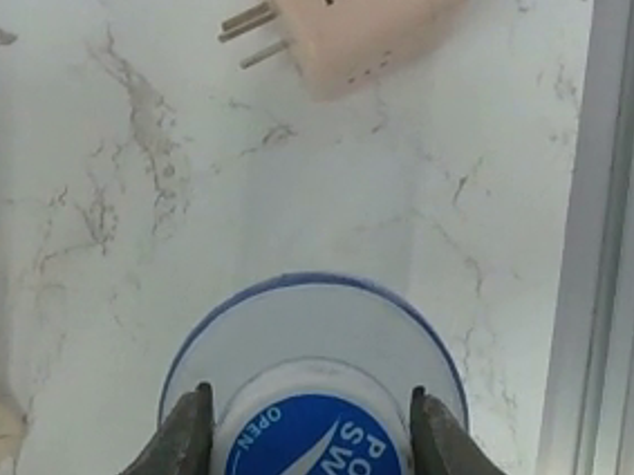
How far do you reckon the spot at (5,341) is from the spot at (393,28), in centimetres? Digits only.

18.4

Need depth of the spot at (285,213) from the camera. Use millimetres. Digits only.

334

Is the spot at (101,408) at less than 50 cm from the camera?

yep

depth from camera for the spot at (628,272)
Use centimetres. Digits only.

35.6

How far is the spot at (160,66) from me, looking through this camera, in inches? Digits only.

13.2

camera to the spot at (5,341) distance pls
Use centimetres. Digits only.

33.1

